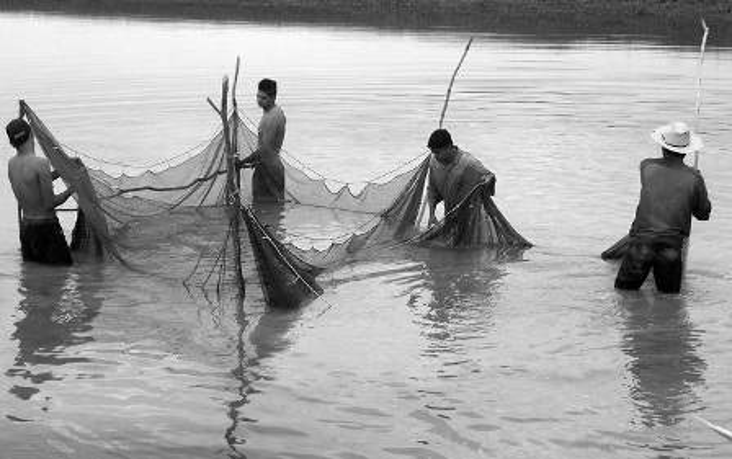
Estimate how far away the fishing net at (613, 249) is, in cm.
1025.8
